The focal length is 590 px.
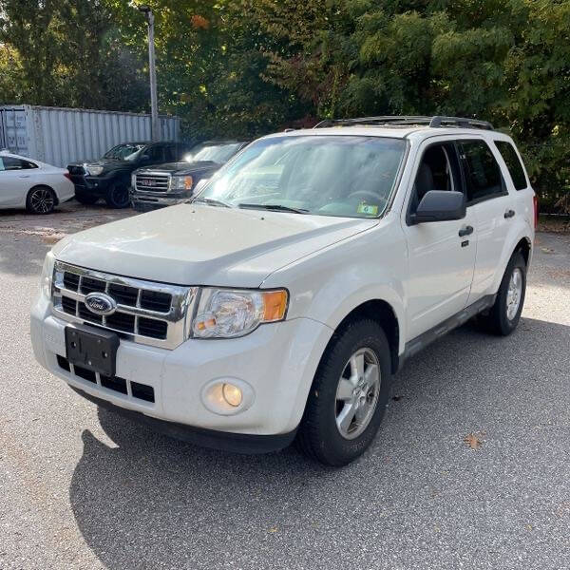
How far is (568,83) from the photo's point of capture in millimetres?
12133

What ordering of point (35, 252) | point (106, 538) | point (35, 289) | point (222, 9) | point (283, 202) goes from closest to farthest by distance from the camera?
1. point (106, 538)
2. point (283, 202)
3. point (35, 289)
4. point (35, 252)
5. point (222, 9)

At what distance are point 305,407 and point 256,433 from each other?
0.30 metres

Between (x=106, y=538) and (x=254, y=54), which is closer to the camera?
(x=106, y=538)

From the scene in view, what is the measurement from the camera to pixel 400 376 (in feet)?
14.9

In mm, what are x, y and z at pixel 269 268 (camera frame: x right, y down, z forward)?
(-73, -78, 2738)

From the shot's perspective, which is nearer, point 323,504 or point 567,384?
point 323,504

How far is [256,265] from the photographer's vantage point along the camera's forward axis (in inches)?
109

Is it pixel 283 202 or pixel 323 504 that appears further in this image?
pixel 283 202

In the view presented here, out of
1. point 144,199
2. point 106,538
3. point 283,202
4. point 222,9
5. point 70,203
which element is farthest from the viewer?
point 222,9

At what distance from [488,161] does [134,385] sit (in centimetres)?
353

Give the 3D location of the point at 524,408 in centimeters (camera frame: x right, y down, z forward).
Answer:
(163, 84, 397)

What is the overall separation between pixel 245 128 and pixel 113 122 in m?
4.28

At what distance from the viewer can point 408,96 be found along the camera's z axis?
13828mm

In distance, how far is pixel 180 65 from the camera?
23172 mm

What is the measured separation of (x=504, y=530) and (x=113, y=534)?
1795 mm

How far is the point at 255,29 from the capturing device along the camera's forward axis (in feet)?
62.0

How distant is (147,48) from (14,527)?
23.9m

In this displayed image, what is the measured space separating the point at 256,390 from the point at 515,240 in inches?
134

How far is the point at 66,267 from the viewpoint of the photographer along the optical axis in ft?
10.3

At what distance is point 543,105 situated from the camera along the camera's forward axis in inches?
479

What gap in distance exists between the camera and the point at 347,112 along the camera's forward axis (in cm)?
1450

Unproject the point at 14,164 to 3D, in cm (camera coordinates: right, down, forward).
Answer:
(-612, -272, 1326)
